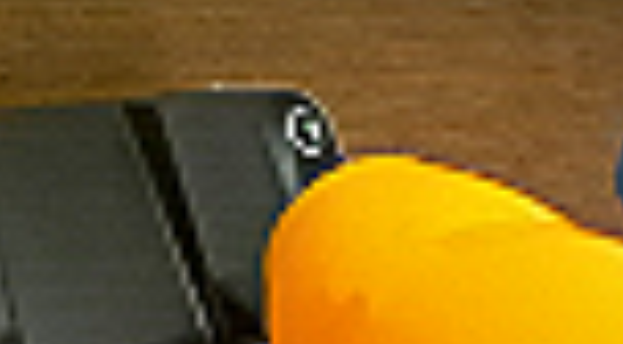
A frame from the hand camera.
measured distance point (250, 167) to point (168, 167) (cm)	9
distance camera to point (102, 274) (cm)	62
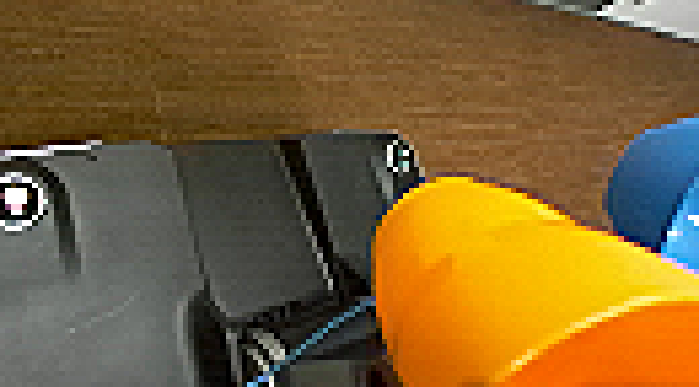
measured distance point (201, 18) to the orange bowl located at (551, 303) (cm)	86
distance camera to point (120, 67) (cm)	78
